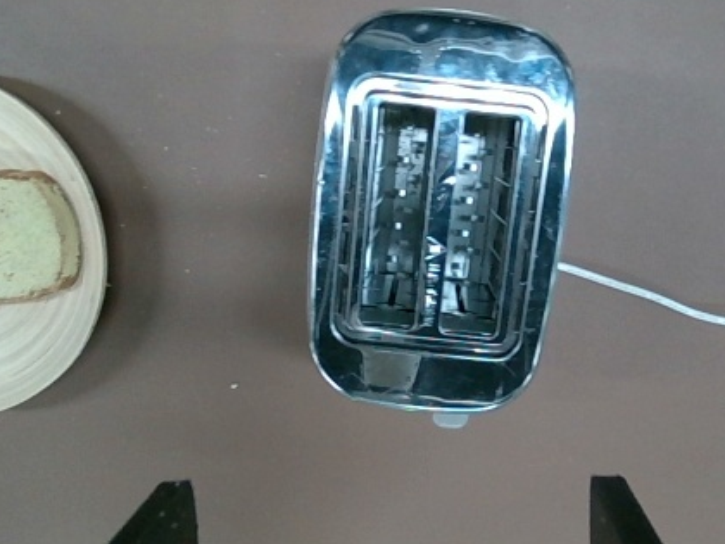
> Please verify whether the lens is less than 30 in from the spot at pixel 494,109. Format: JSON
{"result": true}
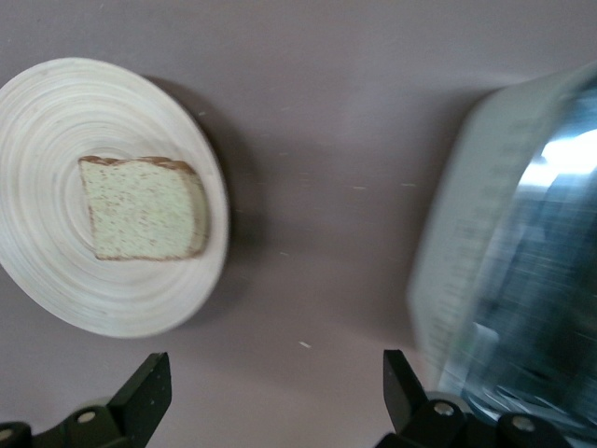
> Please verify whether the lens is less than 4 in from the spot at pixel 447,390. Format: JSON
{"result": false}
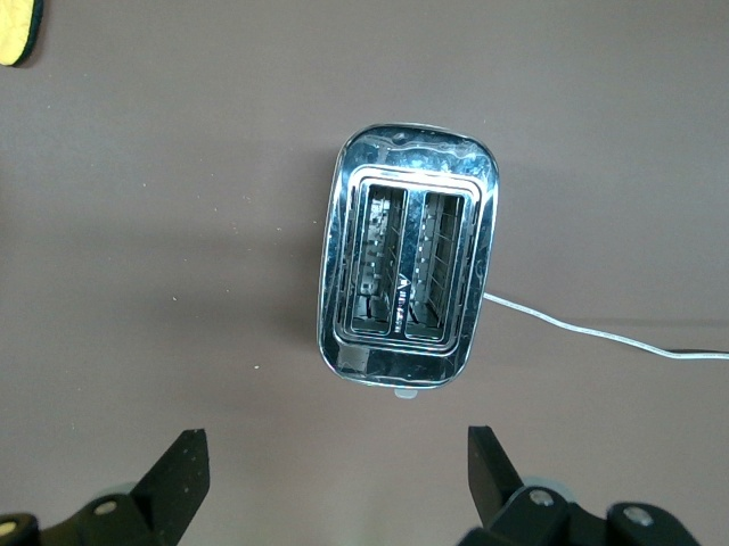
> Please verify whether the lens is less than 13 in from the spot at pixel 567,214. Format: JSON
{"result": false}
